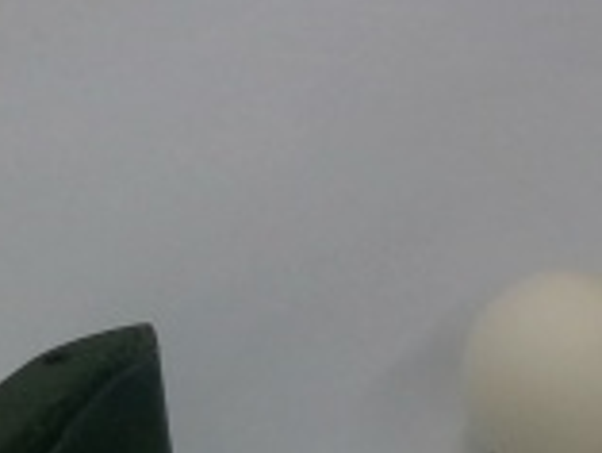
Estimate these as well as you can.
Camera distance of the point at 331,178?
~22.6 cm.
Using depth, how far is the point at 274,443 from the point at 243,1?
~18.3 cm.
Figure out whether the ball near 573,378 or the point at 139,397 is nearer the camera.
The point at 139,397.
Work out how far the point at 274,443 is from the camera's viewpoint.
~16.3 cm.
